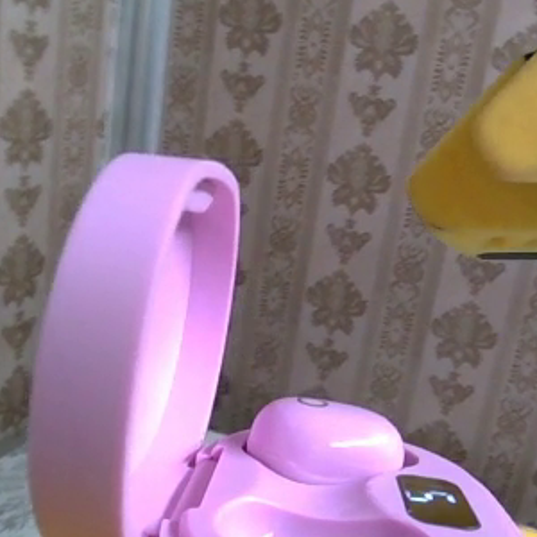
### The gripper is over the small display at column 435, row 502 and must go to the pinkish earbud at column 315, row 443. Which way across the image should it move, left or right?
left

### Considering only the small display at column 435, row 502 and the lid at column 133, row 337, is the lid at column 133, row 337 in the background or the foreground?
the foreground

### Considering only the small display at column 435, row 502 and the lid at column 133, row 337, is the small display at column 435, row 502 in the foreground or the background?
the background

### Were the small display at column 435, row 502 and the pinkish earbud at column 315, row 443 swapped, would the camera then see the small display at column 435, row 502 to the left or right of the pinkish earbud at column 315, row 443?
left

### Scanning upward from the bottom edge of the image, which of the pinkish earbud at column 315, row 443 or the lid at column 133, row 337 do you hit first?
the pinkish earbud

